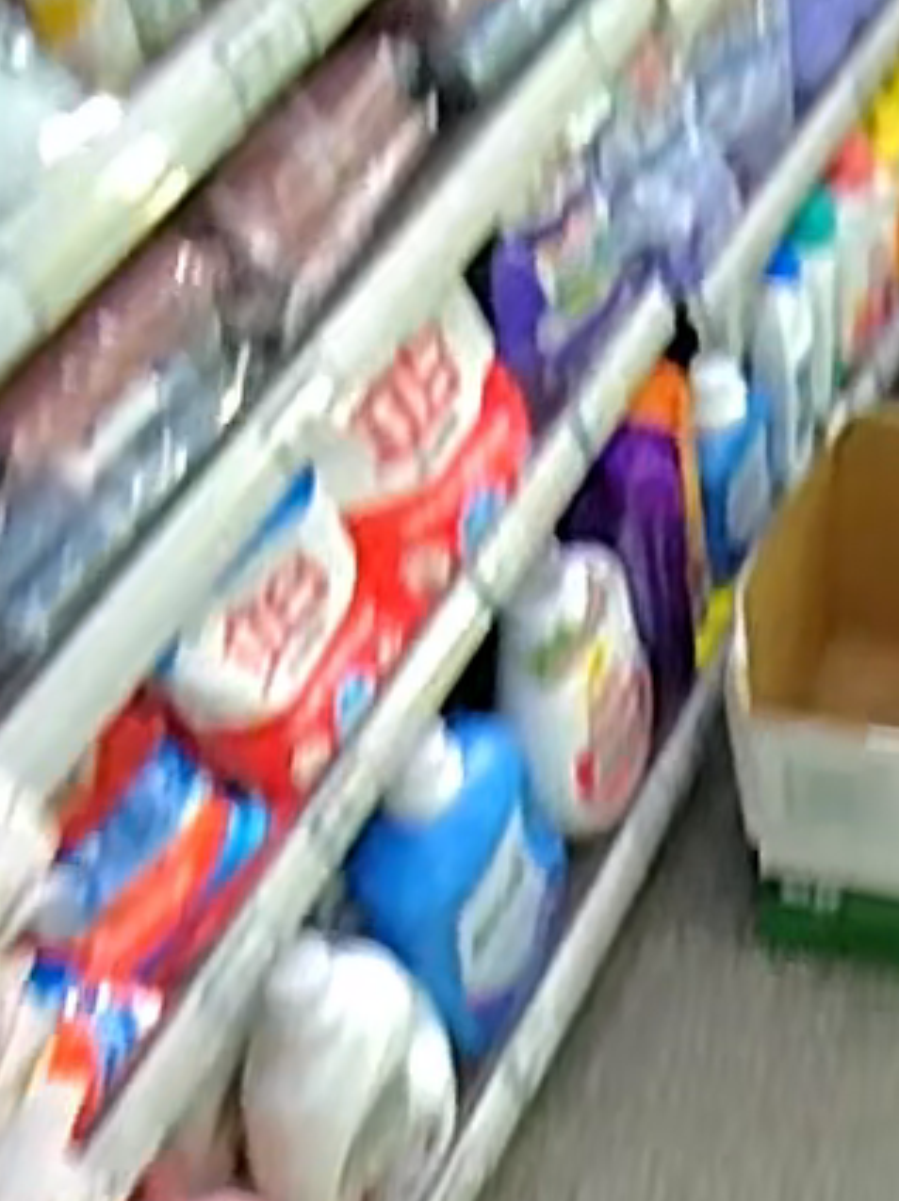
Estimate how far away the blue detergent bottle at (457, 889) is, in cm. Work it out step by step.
Opposite edges: (472, 716), (472, 1067)
True span ≈ 25.6 cm
Span in pixels = 1067 − 716 = 351 px
Focal length ≈ 1830 px
Depth = focal length × true span ÷ span in pixels = 1830 × 25.6 ÷ 351 = 133.5 cm
